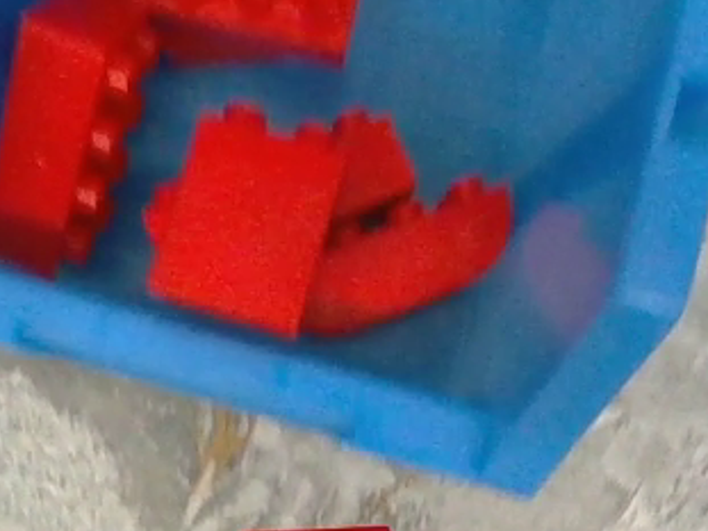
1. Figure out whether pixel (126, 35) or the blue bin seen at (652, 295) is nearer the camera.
the blue bin seen at (652, 295)
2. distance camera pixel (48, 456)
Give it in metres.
approx. 0.24 m
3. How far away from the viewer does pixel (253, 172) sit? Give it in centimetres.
approx. 18 cm
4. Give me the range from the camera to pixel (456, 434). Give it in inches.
approx. 7 in
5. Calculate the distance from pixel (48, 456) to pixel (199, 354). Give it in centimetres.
approx. 8 cm
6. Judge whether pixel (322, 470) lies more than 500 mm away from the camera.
no
